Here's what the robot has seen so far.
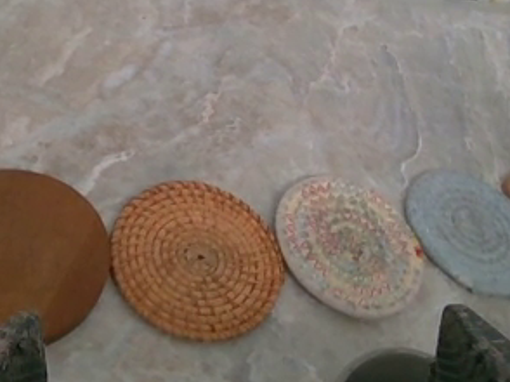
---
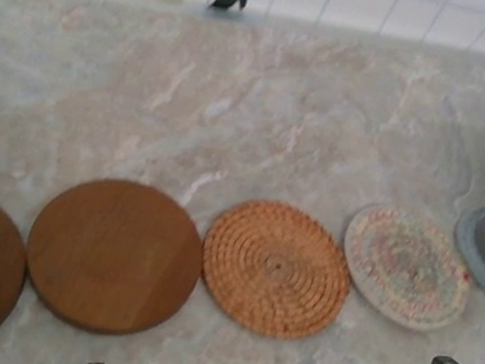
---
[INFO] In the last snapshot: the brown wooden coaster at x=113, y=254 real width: 10.7 cm
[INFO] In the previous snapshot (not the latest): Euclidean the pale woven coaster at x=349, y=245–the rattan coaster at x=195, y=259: 10.7 cm
